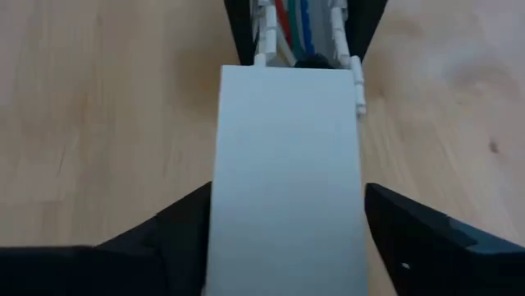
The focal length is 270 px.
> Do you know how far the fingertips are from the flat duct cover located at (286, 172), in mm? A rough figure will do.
30 millimetres
